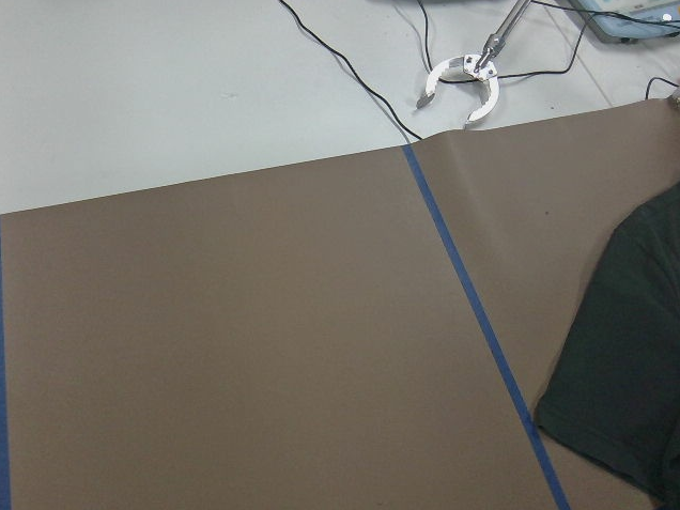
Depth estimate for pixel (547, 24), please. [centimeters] I'd estimate 82.8 centimeters.
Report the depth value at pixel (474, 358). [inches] Pixel (474, 358) sits about 17.5 inches away.
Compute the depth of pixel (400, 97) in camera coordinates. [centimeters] Approximately 71.4 centimeters.
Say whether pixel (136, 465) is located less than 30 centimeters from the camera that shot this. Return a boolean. False
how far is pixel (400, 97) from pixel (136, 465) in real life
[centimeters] 56.7 centimeters or so.
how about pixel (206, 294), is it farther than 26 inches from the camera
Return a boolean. False
